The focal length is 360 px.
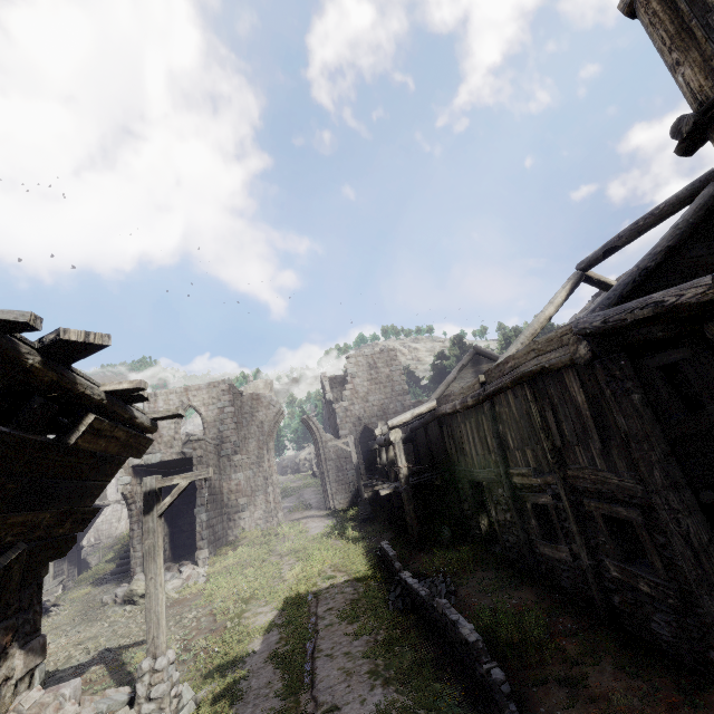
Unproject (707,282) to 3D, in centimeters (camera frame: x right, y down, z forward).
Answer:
(458, -97, 466)

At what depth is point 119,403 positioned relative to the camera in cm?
566

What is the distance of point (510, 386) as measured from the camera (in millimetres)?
9633

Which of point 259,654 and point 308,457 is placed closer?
point 259,654

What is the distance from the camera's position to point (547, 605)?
8352mm

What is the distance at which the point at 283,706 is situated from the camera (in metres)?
6.70

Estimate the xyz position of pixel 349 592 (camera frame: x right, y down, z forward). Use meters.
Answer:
(-0.23, 7.33, 11.09)

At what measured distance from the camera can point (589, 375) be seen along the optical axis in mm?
6887

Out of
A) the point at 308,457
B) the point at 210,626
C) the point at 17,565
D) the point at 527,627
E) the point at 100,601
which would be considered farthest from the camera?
the point at 308,457

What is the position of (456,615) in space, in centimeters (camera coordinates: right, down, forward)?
(198, 511, 706)

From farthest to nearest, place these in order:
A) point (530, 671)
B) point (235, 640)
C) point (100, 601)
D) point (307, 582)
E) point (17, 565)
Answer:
point (100, 601) → point (307, 582) → point (235, 640) → point (530, 671) → point (17, 565)

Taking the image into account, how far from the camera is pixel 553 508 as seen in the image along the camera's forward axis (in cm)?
850

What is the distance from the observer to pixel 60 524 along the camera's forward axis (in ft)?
19.3

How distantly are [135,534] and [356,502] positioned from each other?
515 inches

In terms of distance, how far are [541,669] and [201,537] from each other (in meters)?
16.6

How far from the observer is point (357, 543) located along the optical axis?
15.4 meters

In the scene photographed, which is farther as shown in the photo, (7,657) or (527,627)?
(527,627)

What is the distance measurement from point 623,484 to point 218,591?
13816mm

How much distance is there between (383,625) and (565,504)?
5.28 metres

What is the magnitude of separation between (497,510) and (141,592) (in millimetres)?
14305

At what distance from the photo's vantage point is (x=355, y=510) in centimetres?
2181

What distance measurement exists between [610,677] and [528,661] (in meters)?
1.33
